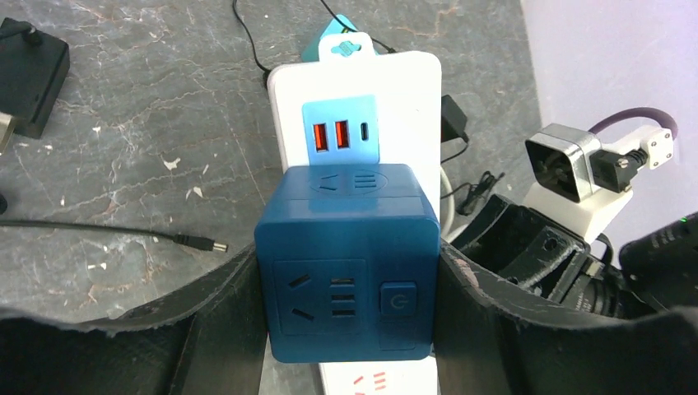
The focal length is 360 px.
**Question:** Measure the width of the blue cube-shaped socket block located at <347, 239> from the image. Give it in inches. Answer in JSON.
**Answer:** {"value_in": 2.3}

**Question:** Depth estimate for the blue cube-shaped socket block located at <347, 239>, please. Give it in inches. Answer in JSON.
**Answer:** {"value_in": 4.4}

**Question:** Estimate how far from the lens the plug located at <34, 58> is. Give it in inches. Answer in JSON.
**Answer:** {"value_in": 7.0}

